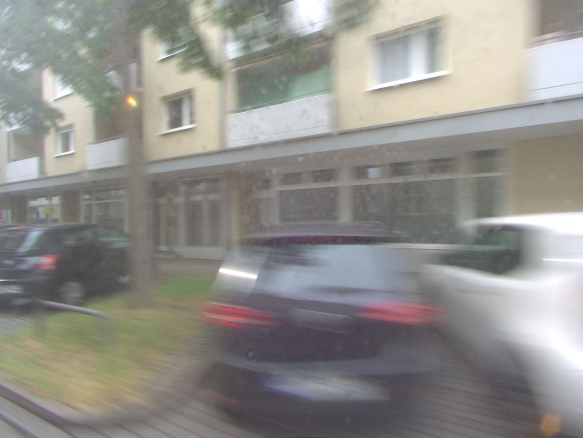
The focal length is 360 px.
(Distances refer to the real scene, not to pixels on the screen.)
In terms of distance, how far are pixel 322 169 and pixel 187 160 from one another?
430 centimetres

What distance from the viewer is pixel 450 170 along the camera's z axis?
8.50 meters

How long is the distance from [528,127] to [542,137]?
1317mm

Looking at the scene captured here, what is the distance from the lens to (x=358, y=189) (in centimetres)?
977

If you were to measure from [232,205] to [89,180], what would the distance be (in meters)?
6.47

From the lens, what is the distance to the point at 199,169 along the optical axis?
38.5 feet

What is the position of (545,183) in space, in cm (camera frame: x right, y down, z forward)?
(542, -73, 747)

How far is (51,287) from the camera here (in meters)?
6.04

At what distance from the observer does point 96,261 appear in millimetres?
6963

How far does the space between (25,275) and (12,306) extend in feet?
3.99

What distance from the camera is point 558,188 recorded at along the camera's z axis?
7.33 meters

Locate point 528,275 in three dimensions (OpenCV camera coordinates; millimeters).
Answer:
(1701, 385, 2505)

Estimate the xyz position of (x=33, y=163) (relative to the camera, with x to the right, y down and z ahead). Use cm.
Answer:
(-1363, -282, 1946)

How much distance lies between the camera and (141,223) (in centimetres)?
519

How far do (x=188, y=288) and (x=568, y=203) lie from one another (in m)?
7.73

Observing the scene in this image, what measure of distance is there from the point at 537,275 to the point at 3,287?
7432 mm

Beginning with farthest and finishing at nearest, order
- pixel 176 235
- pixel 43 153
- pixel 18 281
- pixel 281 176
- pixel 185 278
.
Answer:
pixel 43 153 > pixel 176 235 > pixel 281 176 > pixel 185 278 > pixel 18 281

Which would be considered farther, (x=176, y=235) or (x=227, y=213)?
(x=176, y=235)

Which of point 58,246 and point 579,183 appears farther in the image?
point 579,183

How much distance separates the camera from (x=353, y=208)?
9.85 meters

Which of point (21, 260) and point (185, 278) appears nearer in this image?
point (21, 260)

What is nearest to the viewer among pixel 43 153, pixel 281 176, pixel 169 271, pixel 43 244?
pixel 43 244

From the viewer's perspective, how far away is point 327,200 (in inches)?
408
